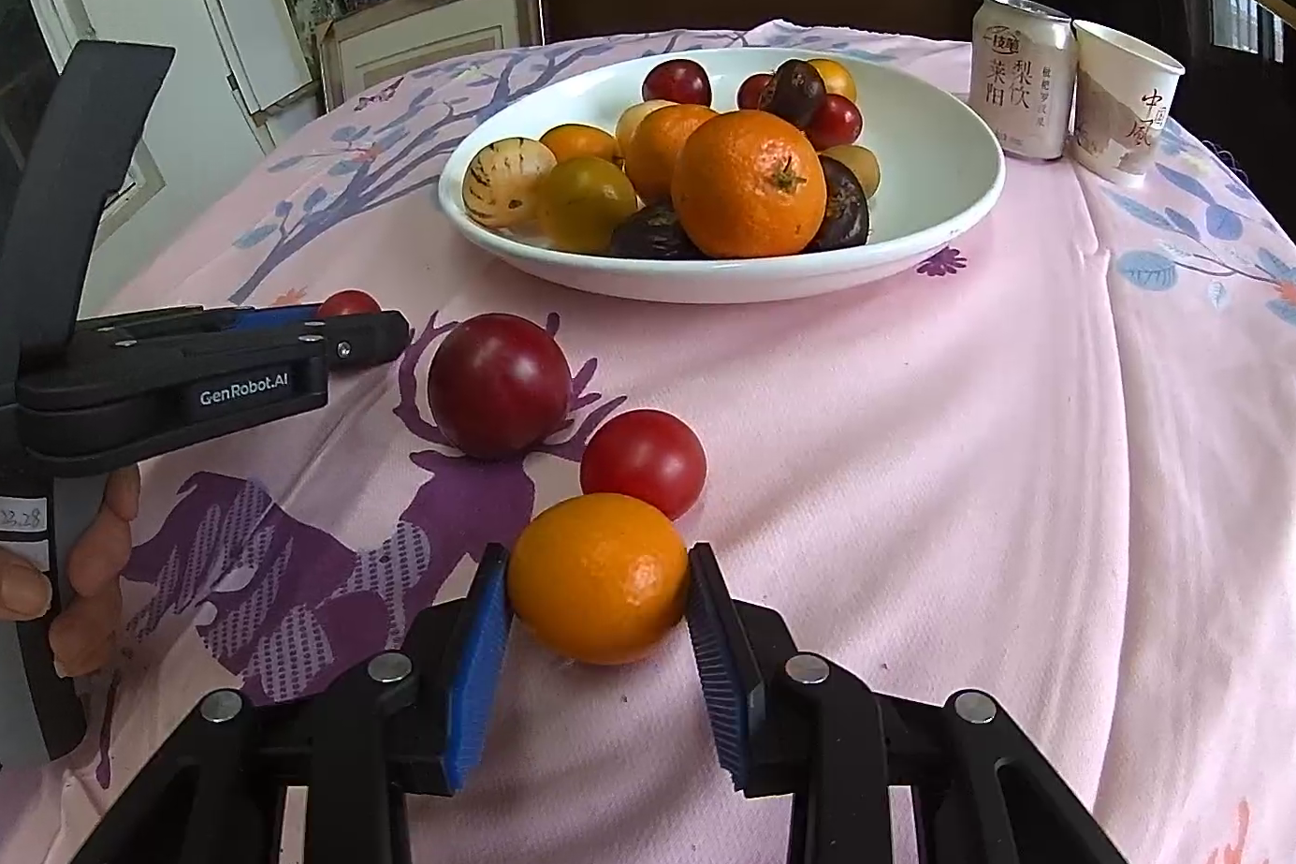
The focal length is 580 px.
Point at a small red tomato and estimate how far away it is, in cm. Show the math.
Location: (646, 454)
Edge pixels: (590, 441), (705, 477)
Apparent size = √((705 − 590)² + (477 − 441)²) = 121 px
Physical size ≈ 2.8 cm
Depth = focal length × physical size ÷ apparent size = 580 × 2.8 ÷ 121 = 13.4 cm
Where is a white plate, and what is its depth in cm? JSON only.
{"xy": [937, 153], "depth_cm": 21.5}
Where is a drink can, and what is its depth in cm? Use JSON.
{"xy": [1020, 40], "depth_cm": 18.8}
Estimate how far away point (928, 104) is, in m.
0.227
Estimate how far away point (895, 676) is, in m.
0.107
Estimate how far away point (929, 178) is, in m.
0.210
